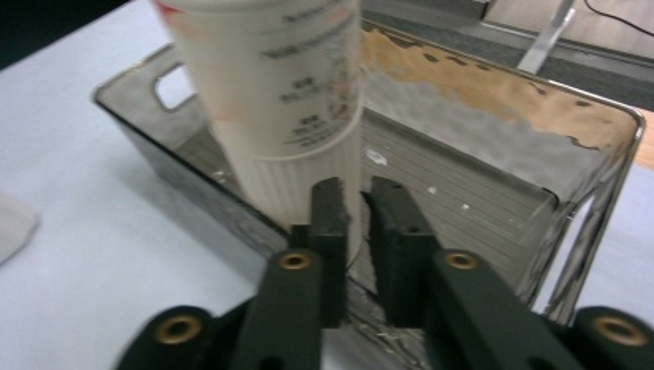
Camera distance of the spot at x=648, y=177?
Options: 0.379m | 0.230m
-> 0.230m
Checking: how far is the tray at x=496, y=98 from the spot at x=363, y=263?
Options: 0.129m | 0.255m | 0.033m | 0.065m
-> 0.129m
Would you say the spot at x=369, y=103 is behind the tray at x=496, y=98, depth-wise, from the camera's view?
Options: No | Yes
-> Yes
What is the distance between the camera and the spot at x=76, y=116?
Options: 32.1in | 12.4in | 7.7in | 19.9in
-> 12.4in
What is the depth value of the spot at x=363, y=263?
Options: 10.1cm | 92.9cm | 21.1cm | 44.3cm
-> 21.1cm
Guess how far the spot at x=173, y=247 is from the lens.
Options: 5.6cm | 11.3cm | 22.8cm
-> 22.8cm
